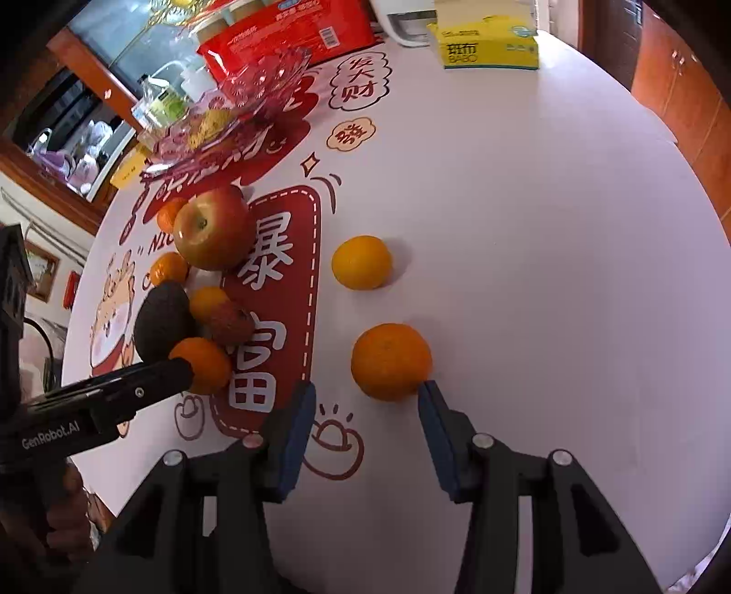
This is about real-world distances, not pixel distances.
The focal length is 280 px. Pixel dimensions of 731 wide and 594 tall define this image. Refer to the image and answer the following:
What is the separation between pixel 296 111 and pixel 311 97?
1.33 inches

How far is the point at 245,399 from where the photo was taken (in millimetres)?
176

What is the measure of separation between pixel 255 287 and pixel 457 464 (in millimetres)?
185

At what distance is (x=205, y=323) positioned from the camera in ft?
0.60

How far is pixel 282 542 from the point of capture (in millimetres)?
137

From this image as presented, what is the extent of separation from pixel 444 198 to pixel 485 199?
0.03m

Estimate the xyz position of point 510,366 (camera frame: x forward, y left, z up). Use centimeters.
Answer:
(13.7, -7.9, -2.8)

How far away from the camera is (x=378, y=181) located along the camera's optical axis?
0.656ft

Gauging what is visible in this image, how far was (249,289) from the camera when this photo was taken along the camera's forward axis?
0.666 ft

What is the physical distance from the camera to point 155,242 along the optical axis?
0.938 ft

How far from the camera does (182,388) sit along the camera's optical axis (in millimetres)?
124

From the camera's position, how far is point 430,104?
217 mm

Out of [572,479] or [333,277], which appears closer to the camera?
[572,479]

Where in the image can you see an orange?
[391,360]

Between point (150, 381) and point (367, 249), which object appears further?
point (367, 249)

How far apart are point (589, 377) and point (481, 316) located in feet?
0.26

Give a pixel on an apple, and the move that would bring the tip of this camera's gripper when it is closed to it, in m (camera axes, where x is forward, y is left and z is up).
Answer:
(212, 233), offset (0.045, 0.113, 0.095)

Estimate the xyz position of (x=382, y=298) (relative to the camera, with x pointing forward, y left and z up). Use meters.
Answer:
(0.170, -0.010, 0.010)

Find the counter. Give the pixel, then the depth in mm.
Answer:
(548,273), 144 mm

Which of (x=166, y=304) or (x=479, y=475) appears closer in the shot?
(x=479, y=475)
